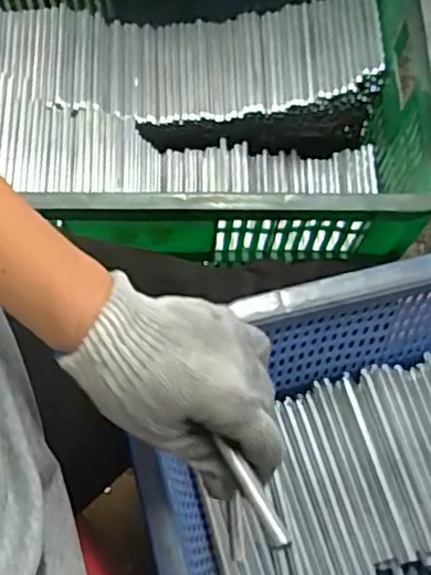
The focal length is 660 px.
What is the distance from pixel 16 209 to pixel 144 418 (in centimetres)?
12.2

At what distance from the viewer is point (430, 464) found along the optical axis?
52.2 centimetres

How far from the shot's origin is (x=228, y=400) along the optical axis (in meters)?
0.327

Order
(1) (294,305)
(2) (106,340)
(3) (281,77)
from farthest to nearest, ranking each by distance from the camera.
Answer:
1. (3) (281,77)
2. (1) (294,305)
3. (2) (106,340)

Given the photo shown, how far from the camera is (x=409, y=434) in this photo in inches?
20.89

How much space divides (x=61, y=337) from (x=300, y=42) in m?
0.666

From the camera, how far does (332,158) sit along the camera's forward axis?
0.885m

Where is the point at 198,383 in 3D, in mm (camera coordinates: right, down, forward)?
(-9, 48, 324)

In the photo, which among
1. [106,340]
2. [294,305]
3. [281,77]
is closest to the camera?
[106,340]

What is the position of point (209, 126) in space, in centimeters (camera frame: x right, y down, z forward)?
(-1.1, -20.3, 86.6)

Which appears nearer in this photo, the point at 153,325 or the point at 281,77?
the point at 153,325

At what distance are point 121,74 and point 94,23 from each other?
0.084 m

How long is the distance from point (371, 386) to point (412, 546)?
12.5 centimetres

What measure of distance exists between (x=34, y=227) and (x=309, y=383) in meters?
0.300

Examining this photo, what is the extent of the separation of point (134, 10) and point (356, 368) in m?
0.655

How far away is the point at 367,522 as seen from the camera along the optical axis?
0.507 metres

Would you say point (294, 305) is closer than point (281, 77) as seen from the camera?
Yes

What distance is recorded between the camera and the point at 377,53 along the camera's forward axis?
2.799ft

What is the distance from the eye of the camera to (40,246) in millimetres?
321

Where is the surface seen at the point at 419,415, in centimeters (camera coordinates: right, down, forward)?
(16.1, 10.3, 53.6)

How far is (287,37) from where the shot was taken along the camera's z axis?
88.2cm

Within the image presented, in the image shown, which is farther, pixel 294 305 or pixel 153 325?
pixel 294 305

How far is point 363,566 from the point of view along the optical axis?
49.1 centimetres
